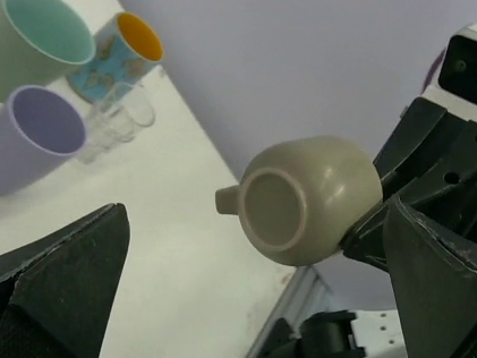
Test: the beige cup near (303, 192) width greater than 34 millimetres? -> Yes.
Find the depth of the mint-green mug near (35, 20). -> Roughly 0.51 metres.
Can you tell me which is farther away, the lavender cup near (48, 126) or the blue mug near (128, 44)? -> The blue mug.
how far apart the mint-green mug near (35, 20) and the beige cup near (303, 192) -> Roughly 0.46 metres.
